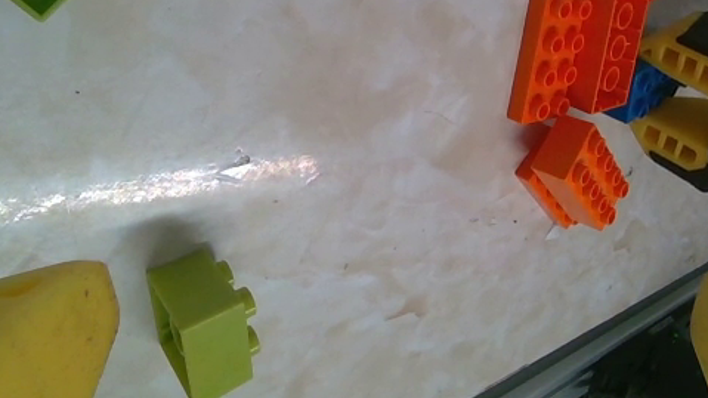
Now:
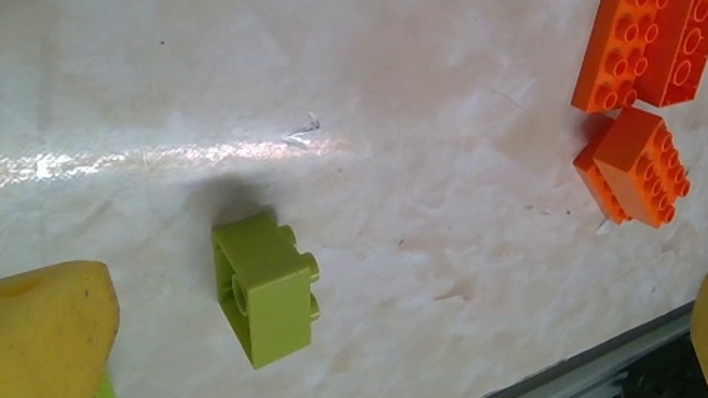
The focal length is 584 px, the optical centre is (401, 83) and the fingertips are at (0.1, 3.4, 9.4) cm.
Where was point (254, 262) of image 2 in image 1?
[186, 303]
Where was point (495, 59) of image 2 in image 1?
[425, 80]
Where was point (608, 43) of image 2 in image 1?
[536, 56]
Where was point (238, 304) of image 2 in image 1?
[177, 344]
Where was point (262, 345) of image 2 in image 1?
[201, 384]
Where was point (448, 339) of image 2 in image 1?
[404, 357]
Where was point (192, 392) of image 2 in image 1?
out of view
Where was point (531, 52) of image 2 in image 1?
[461, 70]
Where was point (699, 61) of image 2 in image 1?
[627, 66]
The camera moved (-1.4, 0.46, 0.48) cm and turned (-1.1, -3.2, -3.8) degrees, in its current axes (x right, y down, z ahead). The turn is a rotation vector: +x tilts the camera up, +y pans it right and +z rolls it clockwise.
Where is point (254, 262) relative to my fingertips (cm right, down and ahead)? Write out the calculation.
Match in image 1: (186, 303)
Lens distortion: small
Corrected for the turn = (186, 303) rotated by (1.1, 3.2, 3.8) degrees = (210, 273)
Shift in x = 210 − 254 = -44 px
Pixels from centre = 210 − 401 = -191 px
Depth = (focal length × move right − pixels from centre × move ahead) / shift = (584 × (-1.4) − (-191) × 0.48) / (-44) = (-817.6 − (-91.68)) / (-44) = -725.92 / (-44) = 16.5 cm
Right of the camera = (x − centre x) × depth / focal length = (254 − 401) × 16.5 / 584 = -4.2 cm
Down from the camera = (y − centre y) × depth / focal length = (262 − 83) × 16.5 / 584 = 5.1 cm
Offset = (right, down, depth) − fingertips = (-4.2, 5.1, 16.5) − (0.1, 3.4, 9.4) = (-4.3, 1.7, 7.1) cm
Between the fingers? no
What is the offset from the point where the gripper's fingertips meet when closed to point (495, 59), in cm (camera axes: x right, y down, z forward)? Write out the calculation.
Match in image 1: (425, 80)
Lens distortion: small
Corrected for the turn = (425, 80) rotated by (1.1, 3.2, 3.8) degrees = (458, 71)
Shift in x = 458 − 495 = -37 px
Pixels from centre = 458 − 401 = 57 px
Depth = (focal length × move right − pixels from centre × move ahead) / shift = (584 × (-1.4) − 57 × 0.48) / (-37) = (-817.6 − 27.36) / (-37) = -844.96 / (-37) = 22.8 cm
Right of the camera = (x − centre x) × depth / focal length = (495 − 401) × 22.8 / 584 = 3.7 cm
Down from the camera = (y − centre y) × depth / focal length = (59 − 83) × 22.8 / 584 = -0.9 cm
Offset = (right, down, depth) − fingertips = (3.7, -0.9, 22.8) − (0.1, 3.4, 9.4) = (3.6, -4.3, 13.4) cm
Between the fingers? no
